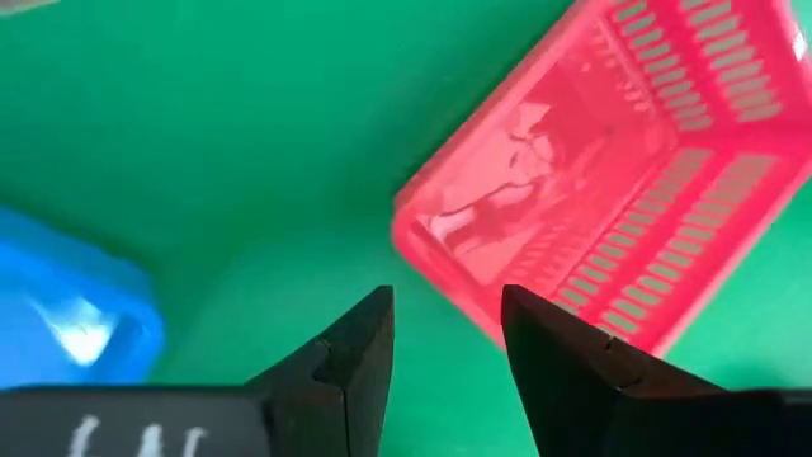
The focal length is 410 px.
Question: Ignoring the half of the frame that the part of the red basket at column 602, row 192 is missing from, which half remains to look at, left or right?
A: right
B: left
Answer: A

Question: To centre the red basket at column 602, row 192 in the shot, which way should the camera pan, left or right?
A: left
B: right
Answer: B

